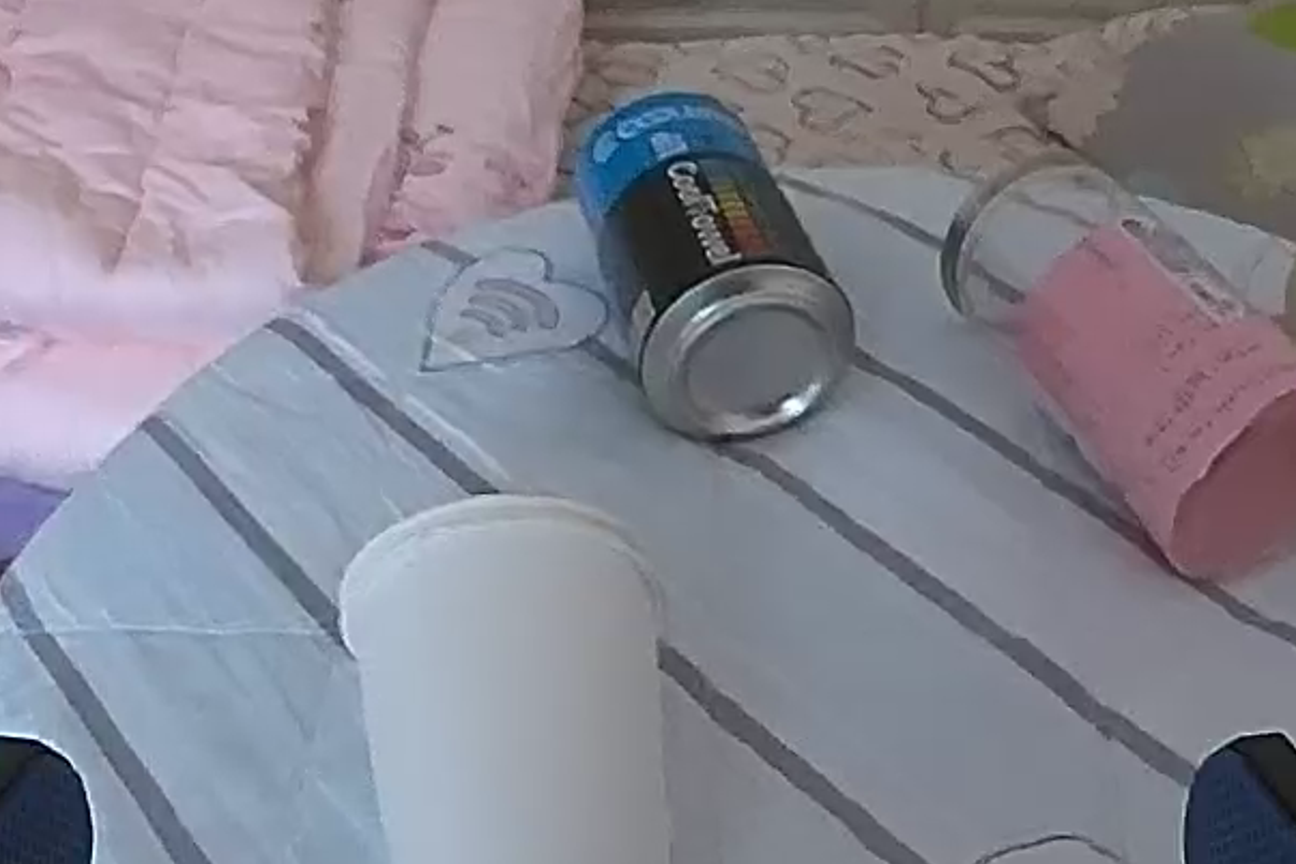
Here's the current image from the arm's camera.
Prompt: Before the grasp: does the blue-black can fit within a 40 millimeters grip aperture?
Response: nope

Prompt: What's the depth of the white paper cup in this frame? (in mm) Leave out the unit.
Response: 261

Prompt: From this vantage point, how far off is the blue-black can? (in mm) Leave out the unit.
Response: 357

